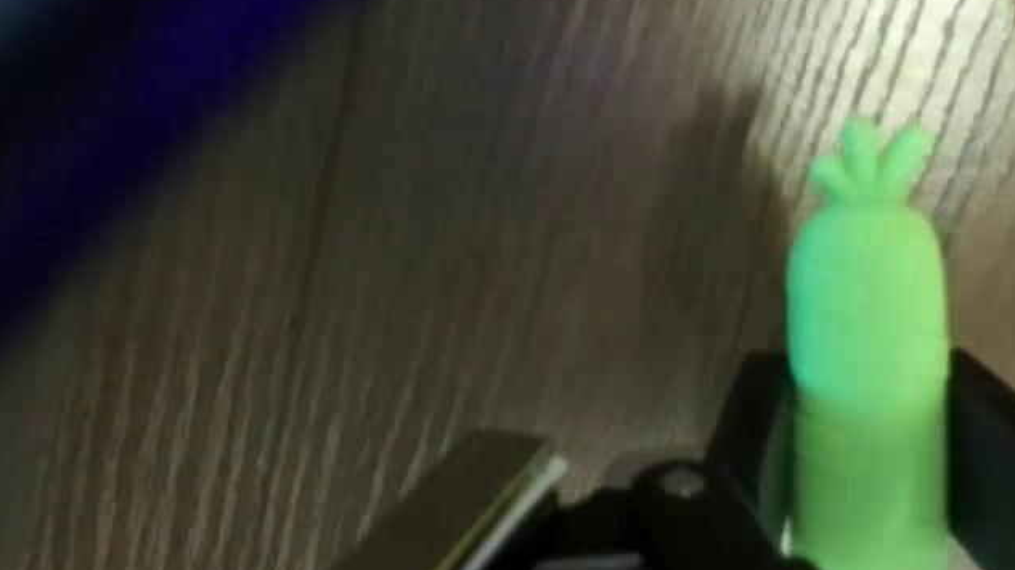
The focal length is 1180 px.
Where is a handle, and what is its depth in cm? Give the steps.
Position in the image: (868, 285)
Opposite edges: (793, 397), (946, 400)
Apparent size = √((946 - 793)² + (400 - 397)²) = 153 px
Real size ≈ 2.0 cm
Distance from the camera = focal length · real size / apparent size = 1180 · 2.0 / 153 = 15.4 cm
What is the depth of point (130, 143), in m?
0.17
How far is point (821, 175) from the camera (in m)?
0.16
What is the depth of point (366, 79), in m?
0.18
